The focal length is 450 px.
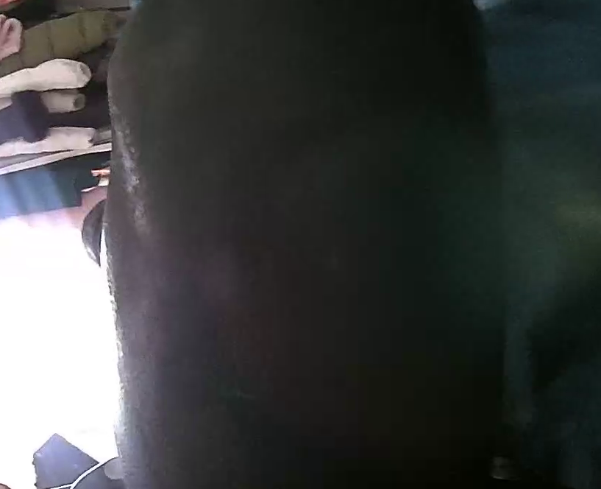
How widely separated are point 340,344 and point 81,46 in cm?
187.2

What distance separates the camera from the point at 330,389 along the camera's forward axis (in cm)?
5.9

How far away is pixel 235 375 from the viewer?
6.3 cm

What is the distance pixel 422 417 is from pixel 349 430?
0.010m

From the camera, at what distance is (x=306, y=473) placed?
0.059 meters

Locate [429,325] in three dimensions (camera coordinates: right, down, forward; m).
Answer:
(0.018, 0.011, 0.060)

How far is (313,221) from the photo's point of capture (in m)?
0.061

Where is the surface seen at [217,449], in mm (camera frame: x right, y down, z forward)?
(-13, 31, 63)

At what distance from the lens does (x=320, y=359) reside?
0.060 m

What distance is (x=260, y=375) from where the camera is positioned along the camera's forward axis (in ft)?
0.204

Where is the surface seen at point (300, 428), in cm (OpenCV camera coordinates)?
(0.0, 2.6, 6.0)

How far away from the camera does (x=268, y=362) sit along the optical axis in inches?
2.44

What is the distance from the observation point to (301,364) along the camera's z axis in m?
0.061

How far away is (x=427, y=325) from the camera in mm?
60
